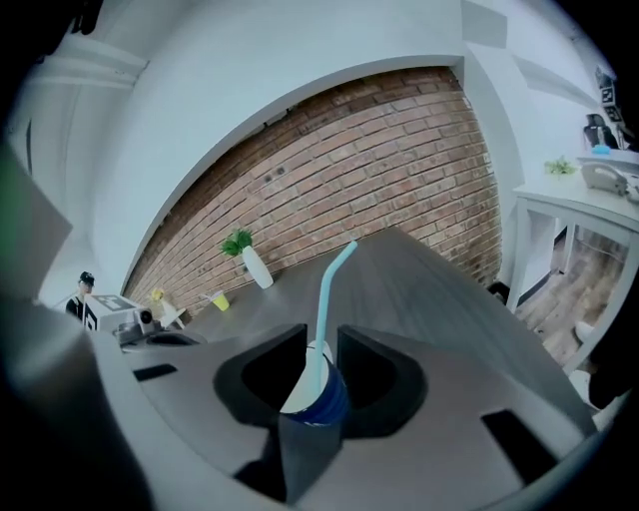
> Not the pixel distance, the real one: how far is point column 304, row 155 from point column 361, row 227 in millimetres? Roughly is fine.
Straight line: 423 millimetres.
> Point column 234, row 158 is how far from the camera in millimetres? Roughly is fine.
Maybe 635 millimetres.
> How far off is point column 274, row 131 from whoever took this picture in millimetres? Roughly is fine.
It's about 577 millimetres away.
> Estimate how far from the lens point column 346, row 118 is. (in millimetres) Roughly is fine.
Roughly 528 millimetres from the viewpoint.
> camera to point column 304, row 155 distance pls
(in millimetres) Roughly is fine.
Close to 607 millimetres.
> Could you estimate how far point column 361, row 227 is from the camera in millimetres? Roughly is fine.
Roughly 686 millimetres from the viewpoint.
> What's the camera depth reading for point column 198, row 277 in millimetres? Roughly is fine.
About 945 millimetres from the camera.
